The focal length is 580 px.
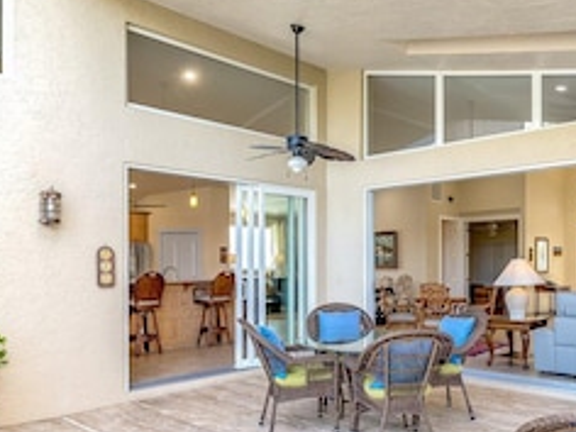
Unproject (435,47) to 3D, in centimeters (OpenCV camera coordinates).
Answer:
(154, -167, 573)

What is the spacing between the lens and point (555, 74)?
18.8 ft

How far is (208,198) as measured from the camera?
11737mm

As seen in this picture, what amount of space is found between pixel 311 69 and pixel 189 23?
187 centimetres

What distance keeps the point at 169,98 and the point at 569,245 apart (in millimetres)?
8265

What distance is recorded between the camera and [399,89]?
7308 mm

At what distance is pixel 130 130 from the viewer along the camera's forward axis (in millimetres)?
6002

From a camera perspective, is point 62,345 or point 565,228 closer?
point 62,345

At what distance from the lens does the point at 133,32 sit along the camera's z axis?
20.1 ft

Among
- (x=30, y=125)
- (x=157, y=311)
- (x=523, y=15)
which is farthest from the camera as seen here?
(x=157, y=311)

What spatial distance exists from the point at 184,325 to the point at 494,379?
5170mm

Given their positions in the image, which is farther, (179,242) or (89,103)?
(179,242)

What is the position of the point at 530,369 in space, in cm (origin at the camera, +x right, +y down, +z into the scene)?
(313, 198, 684)

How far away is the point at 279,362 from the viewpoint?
173 inches

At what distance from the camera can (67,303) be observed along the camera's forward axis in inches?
216

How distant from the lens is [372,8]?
190 inches

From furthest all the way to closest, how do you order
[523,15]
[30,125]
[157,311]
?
[157,311], [30,125], [523,15]

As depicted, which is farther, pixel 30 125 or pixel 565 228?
pixel 565 228

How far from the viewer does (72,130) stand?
5.60 meters

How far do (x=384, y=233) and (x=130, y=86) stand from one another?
6600 mm

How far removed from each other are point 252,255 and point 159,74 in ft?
7.29

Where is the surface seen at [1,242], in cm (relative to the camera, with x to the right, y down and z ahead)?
(-229, 25, 518)

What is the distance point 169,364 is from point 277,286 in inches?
68.1
